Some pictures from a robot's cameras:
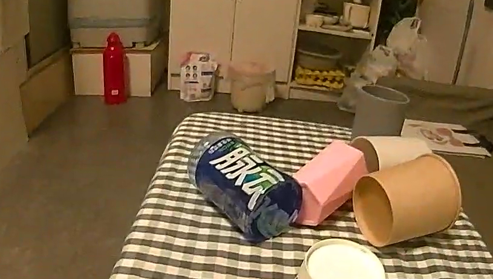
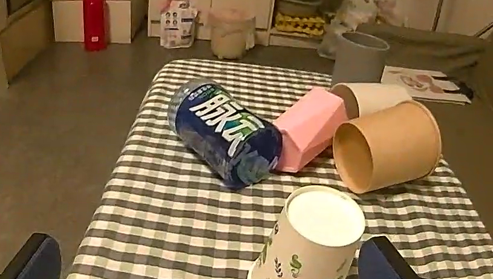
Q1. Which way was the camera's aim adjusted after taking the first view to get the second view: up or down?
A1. down

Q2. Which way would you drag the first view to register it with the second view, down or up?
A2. up

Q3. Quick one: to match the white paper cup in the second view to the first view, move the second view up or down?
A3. down

